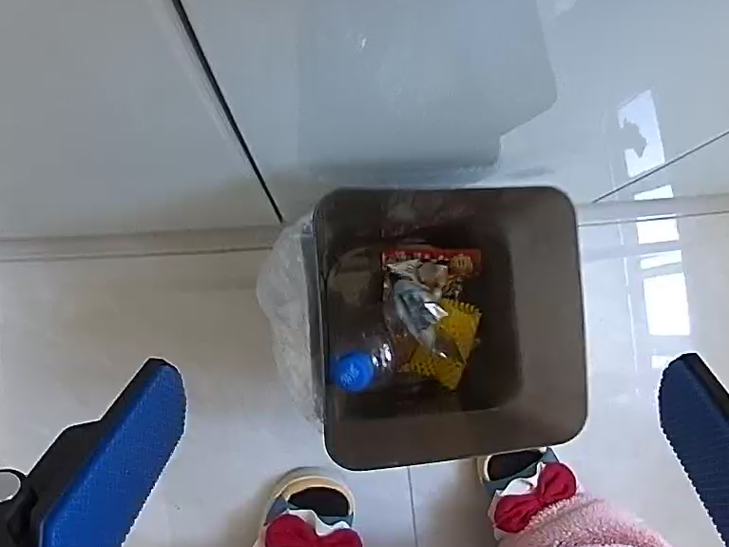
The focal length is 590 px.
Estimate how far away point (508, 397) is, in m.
0.489
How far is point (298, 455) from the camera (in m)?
0.664
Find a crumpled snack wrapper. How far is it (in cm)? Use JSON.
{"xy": [419, 290], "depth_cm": 48.3}
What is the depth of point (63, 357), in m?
0.637
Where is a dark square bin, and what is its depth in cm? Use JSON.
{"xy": [554, 317], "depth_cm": 45.3}
